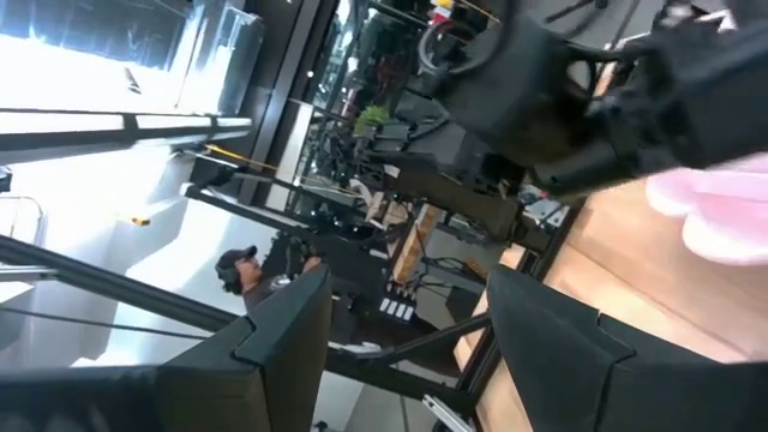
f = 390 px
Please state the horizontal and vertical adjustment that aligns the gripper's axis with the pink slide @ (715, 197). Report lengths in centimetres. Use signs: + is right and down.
[29.1, 5.5]
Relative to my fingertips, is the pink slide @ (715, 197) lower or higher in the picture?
higher
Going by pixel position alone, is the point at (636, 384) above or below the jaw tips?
below
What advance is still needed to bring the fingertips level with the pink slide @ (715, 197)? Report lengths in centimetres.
23.8
